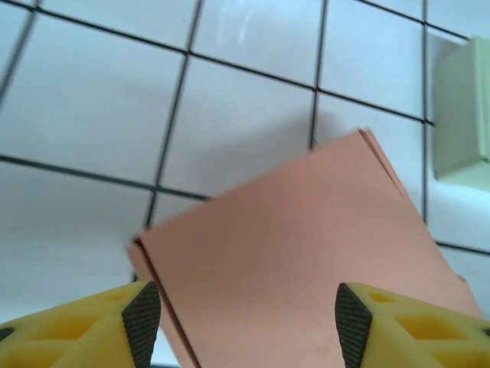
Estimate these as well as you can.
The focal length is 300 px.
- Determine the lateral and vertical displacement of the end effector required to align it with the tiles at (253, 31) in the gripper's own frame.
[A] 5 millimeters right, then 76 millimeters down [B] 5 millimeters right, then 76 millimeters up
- [B] 5 millimeters right, then 76 millimeters up
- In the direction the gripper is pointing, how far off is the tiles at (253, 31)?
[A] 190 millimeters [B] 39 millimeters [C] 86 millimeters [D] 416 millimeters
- [A] 190 millimeters
